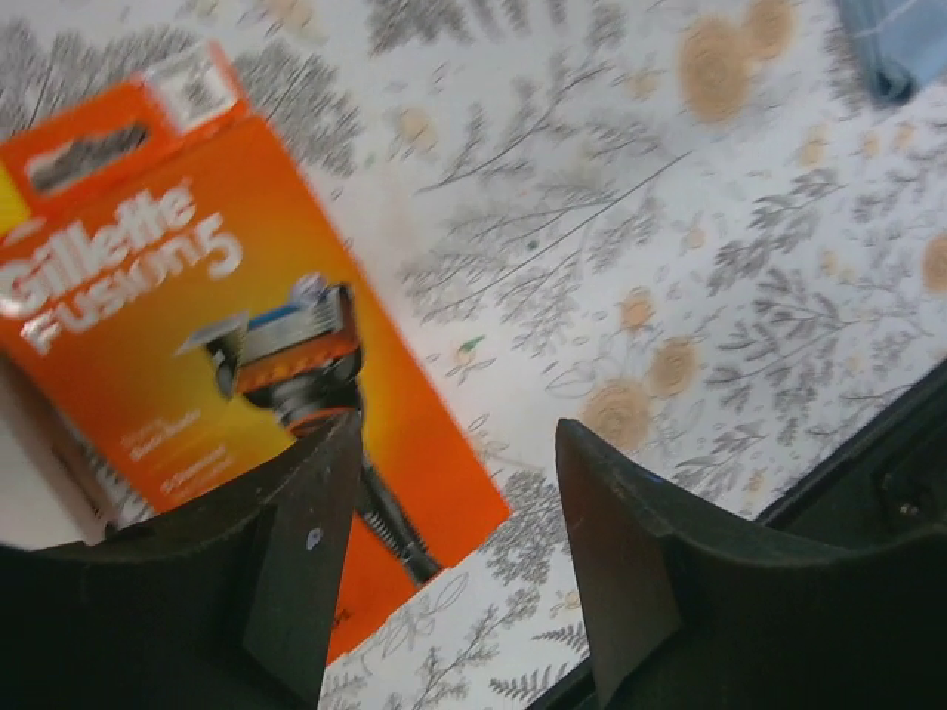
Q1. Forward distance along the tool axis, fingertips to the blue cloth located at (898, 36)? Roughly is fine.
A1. Approximately 24 centimeters.

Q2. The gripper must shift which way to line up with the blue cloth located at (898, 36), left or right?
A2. Right, that's it.

